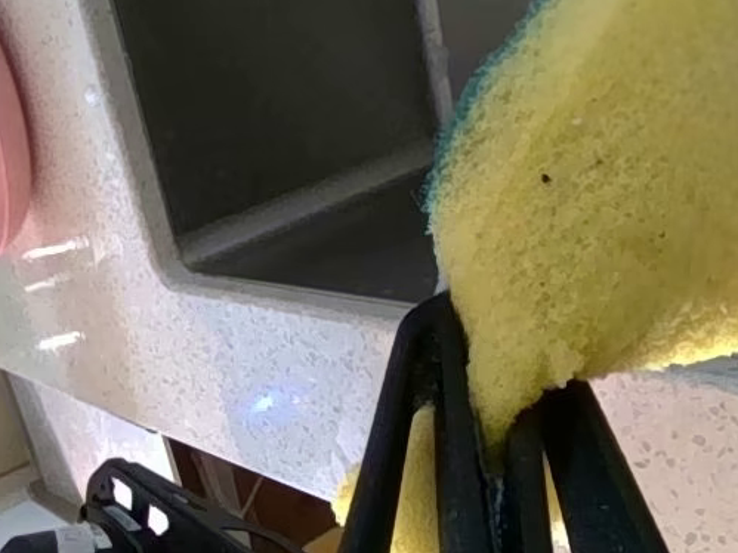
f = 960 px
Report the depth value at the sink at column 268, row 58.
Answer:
55.1 centimetres.
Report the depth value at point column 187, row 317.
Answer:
50.4 centimetres.
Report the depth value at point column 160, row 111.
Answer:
51.1 centimetres.
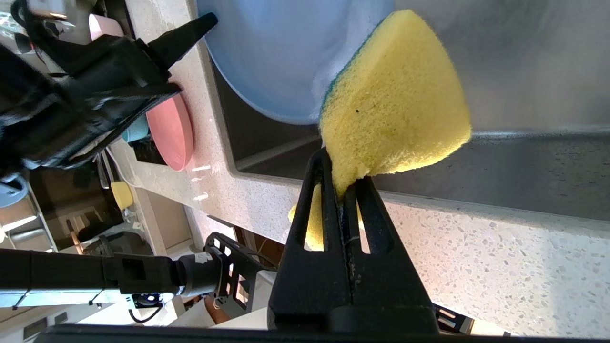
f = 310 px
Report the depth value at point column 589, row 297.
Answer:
19.9 centimetres.
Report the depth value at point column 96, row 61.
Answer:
26.3 centimetres.
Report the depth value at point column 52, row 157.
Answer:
28.3 centimetres.
